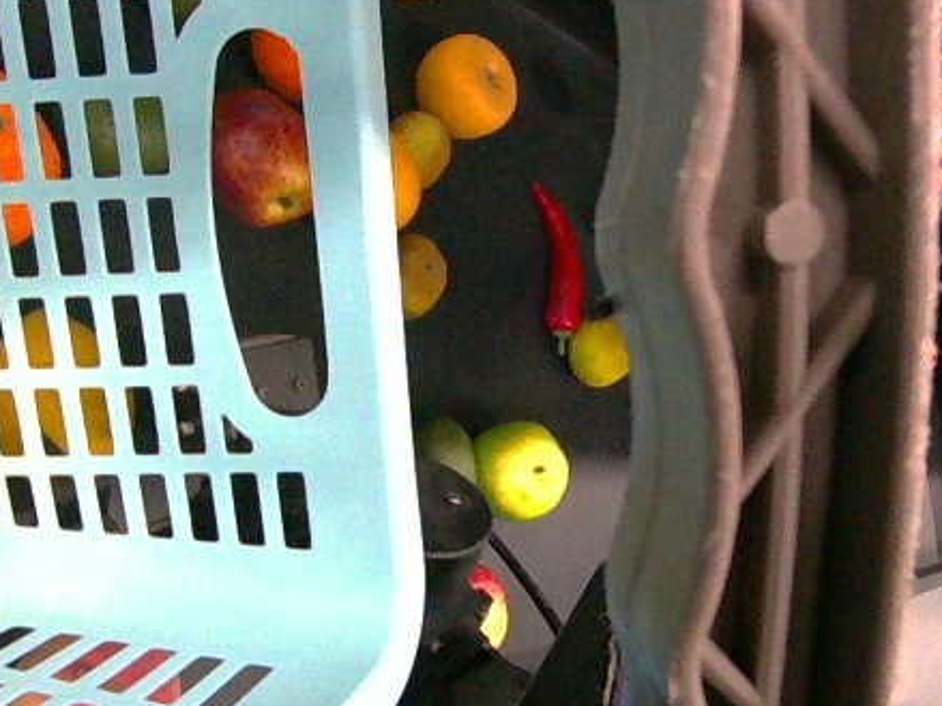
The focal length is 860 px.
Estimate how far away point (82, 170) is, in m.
0.233
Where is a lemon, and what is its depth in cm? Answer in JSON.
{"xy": [419, 258], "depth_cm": 60.4}
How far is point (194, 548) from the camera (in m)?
0.250
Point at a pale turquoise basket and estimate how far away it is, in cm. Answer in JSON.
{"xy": [286, 634], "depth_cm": 23.8}
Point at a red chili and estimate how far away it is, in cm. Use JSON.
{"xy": [567, 275], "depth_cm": 78.6}
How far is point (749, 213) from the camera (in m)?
0.065
